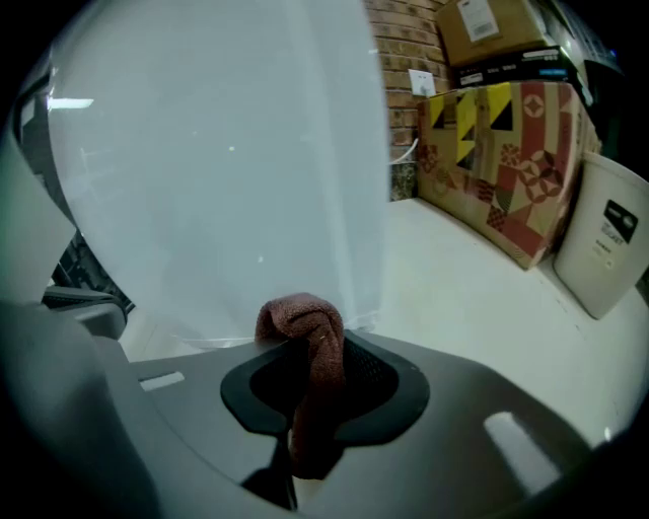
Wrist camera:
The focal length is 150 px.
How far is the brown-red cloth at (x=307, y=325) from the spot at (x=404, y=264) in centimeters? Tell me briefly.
It's about 24 centimeters.
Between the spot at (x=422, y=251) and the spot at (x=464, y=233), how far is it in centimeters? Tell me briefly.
It's about 13 centimeters.
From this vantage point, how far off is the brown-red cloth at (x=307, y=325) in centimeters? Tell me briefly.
That's 9 centimeters.
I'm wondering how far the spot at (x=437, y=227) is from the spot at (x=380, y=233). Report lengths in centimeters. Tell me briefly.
Approximately 14 centimeters.
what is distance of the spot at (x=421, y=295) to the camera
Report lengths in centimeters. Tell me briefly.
That's 21 centimeters.
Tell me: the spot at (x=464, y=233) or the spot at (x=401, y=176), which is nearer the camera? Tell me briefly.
The spot at (x=464, y=233) is closer to the camera.
